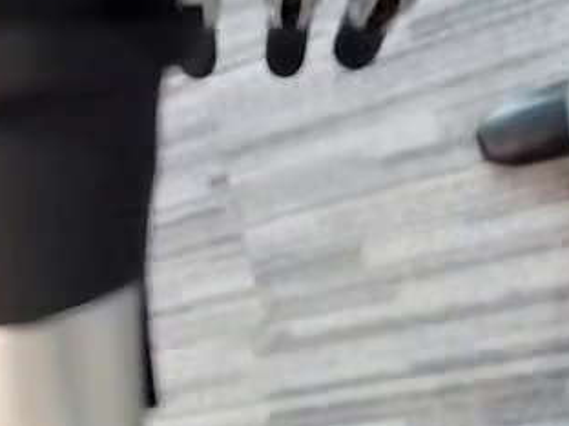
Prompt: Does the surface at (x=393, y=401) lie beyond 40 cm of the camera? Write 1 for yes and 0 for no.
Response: 1

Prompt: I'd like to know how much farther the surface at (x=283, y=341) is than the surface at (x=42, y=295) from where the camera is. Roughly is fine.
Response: 55 cm

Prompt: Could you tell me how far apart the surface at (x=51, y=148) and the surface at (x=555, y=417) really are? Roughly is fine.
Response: 60 cm

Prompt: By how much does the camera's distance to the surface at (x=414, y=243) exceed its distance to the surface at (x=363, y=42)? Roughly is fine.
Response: 42 cm

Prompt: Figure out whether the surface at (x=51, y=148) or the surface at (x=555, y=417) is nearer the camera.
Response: the surface at (x=51, y=148)

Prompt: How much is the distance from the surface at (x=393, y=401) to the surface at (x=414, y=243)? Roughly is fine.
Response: 16 cm

